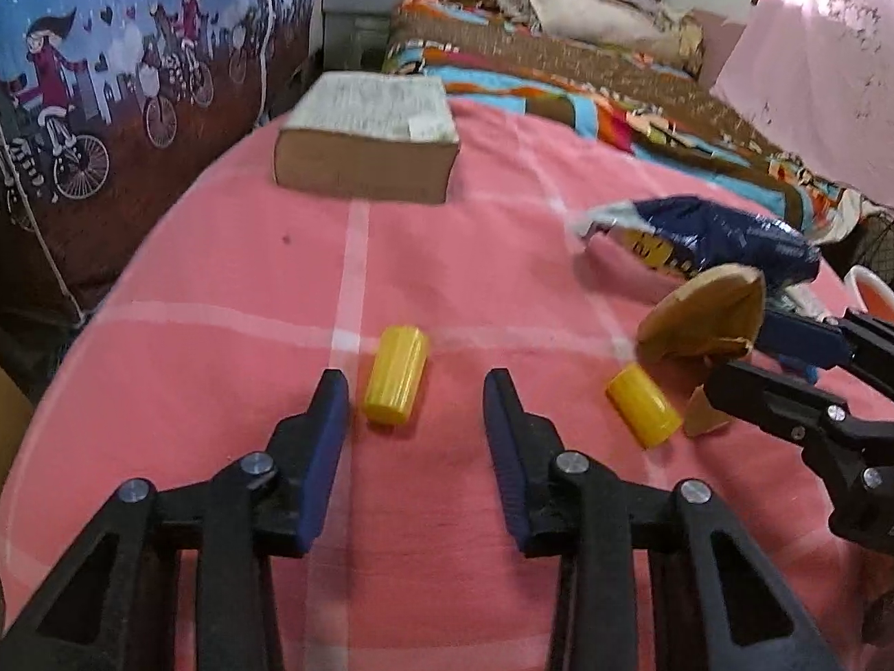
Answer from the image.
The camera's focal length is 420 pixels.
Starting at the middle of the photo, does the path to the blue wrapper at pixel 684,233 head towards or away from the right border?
towards
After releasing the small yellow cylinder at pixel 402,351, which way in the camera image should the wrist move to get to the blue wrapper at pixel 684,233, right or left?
right
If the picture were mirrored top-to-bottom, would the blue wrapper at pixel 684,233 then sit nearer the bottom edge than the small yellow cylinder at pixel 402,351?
yes
